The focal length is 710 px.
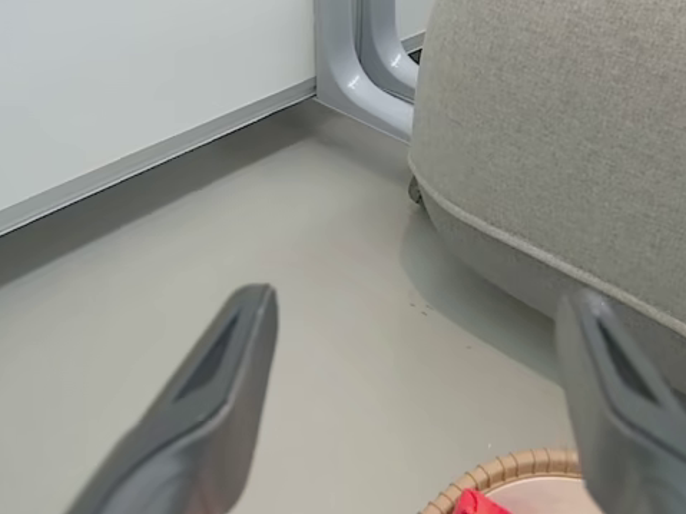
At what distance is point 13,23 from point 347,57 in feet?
0.961

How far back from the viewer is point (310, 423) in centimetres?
43.9

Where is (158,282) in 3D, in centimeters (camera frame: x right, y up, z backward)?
(-13.5, -1.9, -52.9)

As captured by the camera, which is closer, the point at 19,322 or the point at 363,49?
the point at 19,322

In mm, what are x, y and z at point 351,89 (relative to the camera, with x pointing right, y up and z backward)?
(10, 158, -663)

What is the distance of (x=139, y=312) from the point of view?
1.655ft

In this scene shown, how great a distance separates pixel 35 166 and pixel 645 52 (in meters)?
0.410

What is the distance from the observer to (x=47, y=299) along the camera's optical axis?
0.507 meters

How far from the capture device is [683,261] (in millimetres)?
363

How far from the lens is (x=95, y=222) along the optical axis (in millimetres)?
577

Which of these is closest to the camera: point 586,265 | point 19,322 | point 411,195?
point 586,265

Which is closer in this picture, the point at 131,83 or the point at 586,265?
the point at 586,265

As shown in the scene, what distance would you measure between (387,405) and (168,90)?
305 mm

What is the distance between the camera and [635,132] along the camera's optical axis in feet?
1.171

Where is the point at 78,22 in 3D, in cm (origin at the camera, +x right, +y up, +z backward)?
(-17.8, 15.9, -48.6)

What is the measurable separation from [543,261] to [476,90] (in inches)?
4.43

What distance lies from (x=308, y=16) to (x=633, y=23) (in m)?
0.356

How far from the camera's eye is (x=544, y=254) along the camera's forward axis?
0.426m

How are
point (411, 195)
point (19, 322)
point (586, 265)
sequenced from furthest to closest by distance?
point (411, 195)
point (19, 322)
point (586, 265)

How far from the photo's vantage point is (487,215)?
0.449m

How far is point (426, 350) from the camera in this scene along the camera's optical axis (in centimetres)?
49.2

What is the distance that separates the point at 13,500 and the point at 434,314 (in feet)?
0.968
